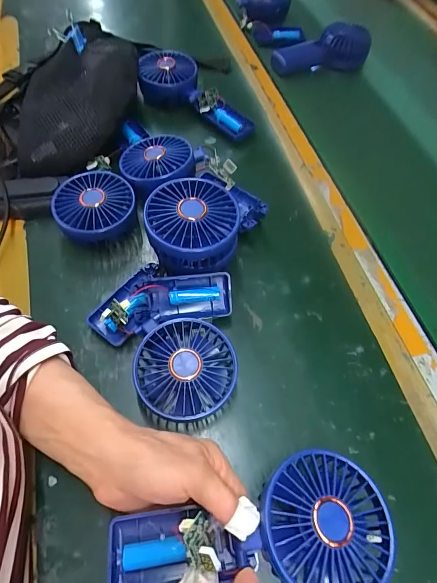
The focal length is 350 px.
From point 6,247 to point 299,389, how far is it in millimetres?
368

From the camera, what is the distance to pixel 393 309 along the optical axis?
1.243ft

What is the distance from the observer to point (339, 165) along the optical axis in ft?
2.572

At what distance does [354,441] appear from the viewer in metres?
0.312

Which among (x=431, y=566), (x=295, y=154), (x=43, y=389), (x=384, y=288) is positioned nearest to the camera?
(x=43, y=389)

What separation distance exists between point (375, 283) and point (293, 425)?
0.188m

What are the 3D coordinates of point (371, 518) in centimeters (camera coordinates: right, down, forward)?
(10.2, 15.1, 23.2)

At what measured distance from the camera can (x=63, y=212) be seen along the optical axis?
37.3 centimetres

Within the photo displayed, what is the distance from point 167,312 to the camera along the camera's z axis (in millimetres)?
343

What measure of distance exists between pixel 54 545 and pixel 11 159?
0.413m

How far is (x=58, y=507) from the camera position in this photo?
27.7 cm

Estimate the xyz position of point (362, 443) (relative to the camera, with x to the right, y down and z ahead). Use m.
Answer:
(0.128, 0.135, 0.312)

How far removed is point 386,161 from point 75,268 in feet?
2.252

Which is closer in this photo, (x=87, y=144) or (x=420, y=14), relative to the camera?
(x=87, y=144)

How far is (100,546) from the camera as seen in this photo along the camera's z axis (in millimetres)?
265

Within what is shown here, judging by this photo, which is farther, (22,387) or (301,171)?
(301,171)

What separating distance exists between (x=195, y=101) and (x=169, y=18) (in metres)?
0.345

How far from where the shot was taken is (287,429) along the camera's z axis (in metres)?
0.317

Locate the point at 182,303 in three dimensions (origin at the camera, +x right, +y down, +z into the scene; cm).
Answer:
(-3.5, 1.1, 33.8)

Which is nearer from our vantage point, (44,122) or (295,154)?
(44,122)

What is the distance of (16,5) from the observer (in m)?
0.693

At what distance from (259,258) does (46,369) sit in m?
0.247

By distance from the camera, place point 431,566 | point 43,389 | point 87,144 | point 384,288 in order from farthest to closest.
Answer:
1. point 87,144
2. point 384,288
3. point 431,566
4. point 43,389
